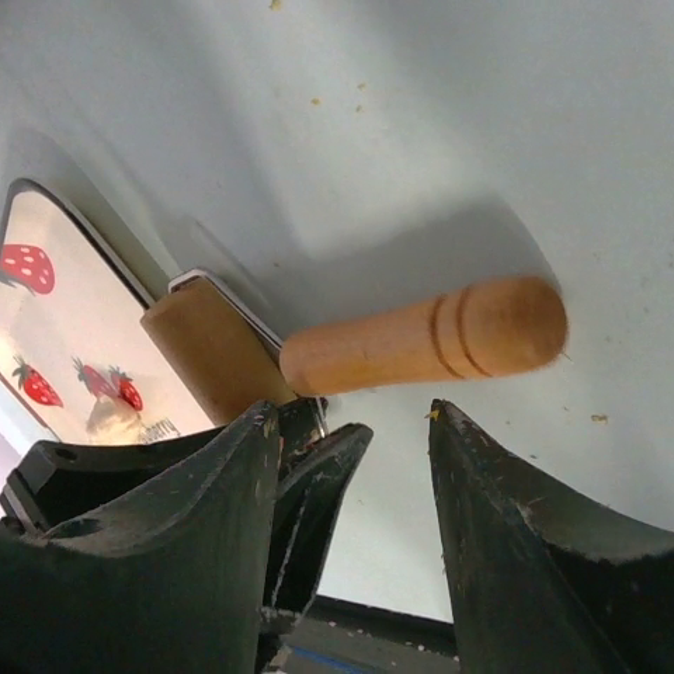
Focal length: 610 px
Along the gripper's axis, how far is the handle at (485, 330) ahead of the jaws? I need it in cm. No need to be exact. 3 cm.
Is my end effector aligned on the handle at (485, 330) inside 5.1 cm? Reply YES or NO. YES.
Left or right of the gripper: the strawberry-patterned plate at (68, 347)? Left.
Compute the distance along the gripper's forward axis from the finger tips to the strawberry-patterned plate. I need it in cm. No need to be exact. 20 cm.
